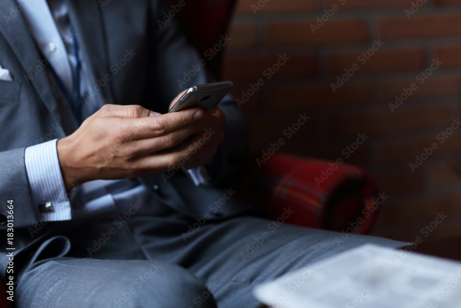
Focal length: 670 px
[request] camera to the smartphone distance pls
[reply] Approx. 719 mm
